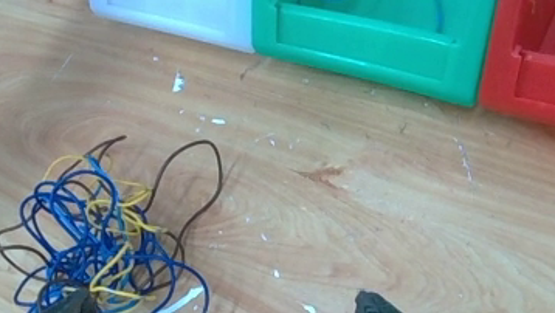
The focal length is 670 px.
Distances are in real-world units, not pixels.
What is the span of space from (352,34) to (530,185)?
0.358 feet

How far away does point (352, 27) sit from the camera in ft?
1.07

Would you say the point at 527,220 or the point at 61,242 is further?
the point at 61,242

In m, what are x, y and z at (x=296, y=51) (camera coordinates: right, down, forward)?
(0.009, -0.052, 0.347)

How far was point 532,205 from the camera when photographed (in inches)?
12.08

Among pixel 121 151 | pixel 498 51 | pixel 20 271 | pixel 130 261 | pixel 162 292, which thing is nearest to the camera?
pixel 498 51

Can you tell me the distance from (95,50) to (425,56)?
23.2cm

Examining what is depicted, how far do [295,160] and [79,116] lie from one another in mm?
153

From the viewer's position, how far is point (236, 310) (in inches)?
12.97

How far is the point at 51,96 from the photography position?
17.32 inches

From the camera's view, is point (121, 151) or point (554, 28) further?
point (121, 151)

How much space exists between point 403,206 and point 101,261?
149mm

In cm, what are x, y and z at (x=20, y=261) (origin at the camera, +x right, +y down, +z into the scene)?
(-15.3, 6.3, 38.8)

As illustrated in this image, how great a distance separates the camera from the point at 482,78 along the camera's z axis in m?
0.30

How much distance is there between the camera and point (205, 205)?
0.36 meters

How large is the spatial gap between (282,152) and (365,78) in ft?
0.20

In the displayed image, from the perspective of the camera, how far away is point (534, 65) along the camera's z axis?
0.29 m

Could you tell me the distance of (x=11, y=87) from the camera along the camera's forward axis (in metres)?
0.46

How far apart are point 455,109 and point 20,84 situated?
11.36 inches

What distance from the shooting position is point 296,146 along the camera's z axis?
361mm

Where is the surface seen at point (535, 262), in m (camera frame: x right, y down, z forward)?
(0.114, 0.047, 0.295)

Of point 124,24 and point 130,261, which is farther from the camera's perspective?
point 124,24

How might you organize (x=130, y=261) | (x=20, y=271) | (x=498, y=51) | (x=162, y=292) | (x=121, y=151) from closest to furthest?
(x=498, y=51), (x=130, y=261), (x=162, y=292), (x=20, y=271), (x=121, y=151)
